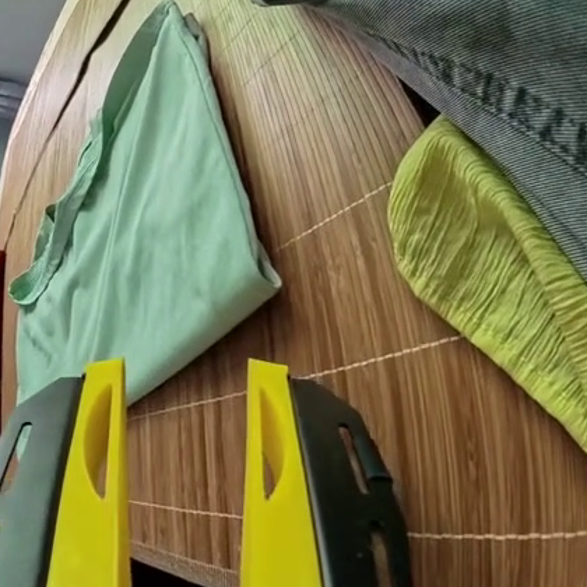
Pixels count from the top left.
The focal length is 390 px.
1. The spot at pixel <495, 271> vs the spot at pixel <136, 288>, which is nearer the lens?
the spot at pixel <495, 271>
2. Which of these is closer to the viewer: the spot at pixel <344, 161> or the spot at pixel <411, 196>?
the spot at pixel <411, 196>
3. is the spot at pixel <35, 347> further away than 60 inches from cam
Write 1 for yes and 0 for no.
0
4. If you measured straight from the spot at pixel <296, 80> to the spot at pixel <495, 271> with a ruler, what would you get (inches)?
7.3 inches
